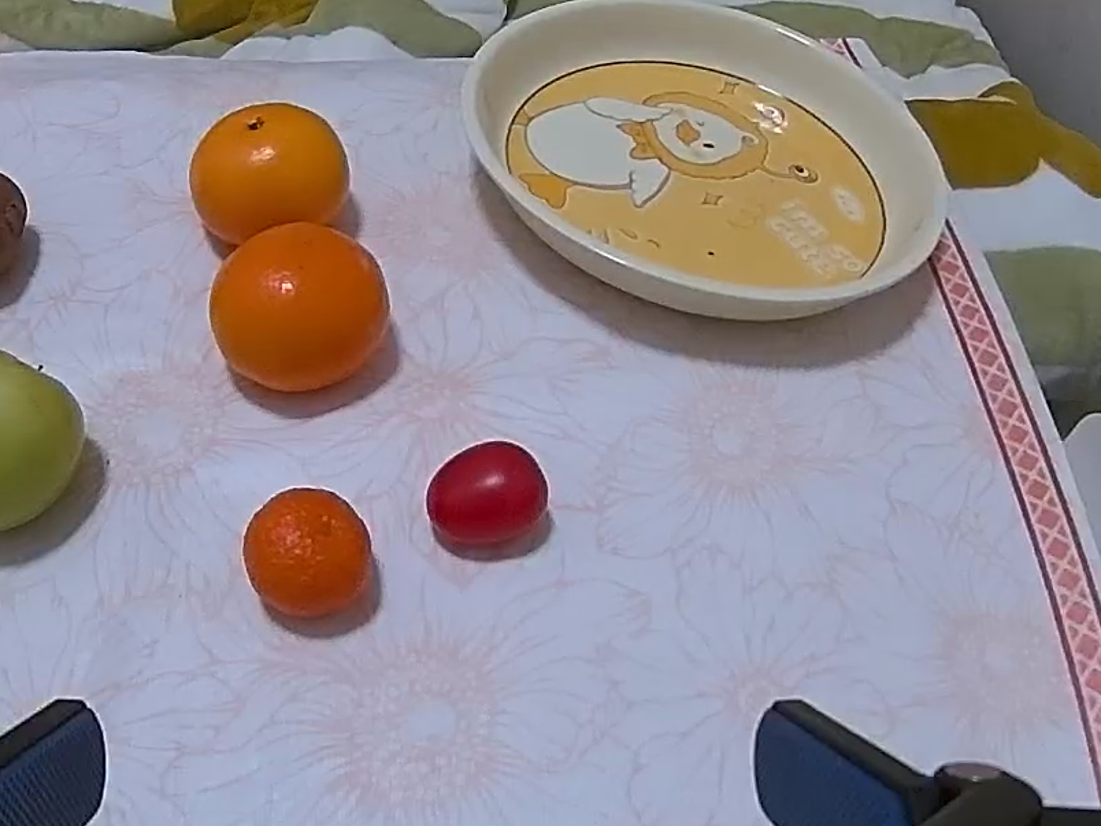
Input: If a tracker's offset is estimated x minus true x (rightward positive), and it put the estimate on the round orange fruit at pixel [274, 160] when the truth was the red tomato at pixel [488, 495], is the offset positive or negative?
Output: negative
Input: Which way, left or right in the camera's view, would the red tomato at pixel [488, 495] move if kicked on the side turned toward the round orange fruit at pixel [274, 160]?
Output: right
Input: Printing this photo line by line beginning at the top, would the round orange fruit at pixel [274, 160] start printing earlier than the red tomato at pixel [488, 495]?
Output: yes
